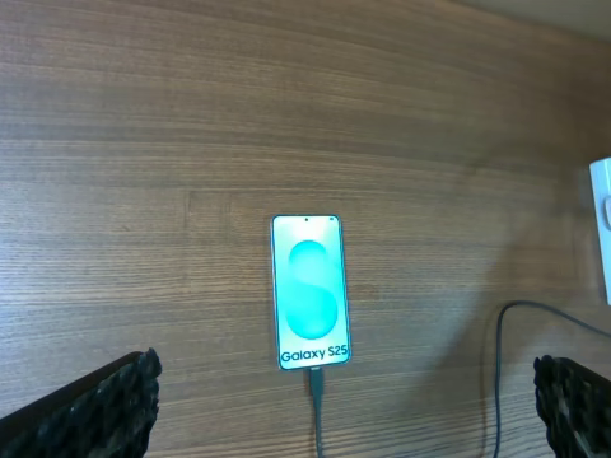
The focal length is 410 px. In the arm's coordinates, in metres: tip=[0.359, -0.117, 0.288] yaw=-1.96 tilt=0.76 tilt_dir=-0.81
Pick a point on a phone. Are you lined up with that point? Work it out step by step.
Phone: at (307, 234)
Going straight down, the gripper lands at: (232, 336)
Offset right in the image ≈ 0.064 m
Offset up in the image ≈ 0.097 m
Image right, in the arm's axes = (cos(yaw), sin(yaw)) = (cos(-1.96), sin(-1.96)) = (-0.379, -0.925)
Image up, in the arm's axes = (-sin(yaw), cos(yaw)) = (0.925, -0.379)
Move = offset right × image right + offset up × image up = 0.064 × (-0.379, -0.925) + 0.097 × (0.925, -0.379) = (0.065, -0.096) m
New position = tip + move = (0.359, -0.117) + (0.065, -0.096) = (0.424, -0.213) m
Distance to move = √(0.065² + (-0.096)²) = 0.116 m
Lined up (within 0.02 m)? 0.116 ≥ 0.02, so no
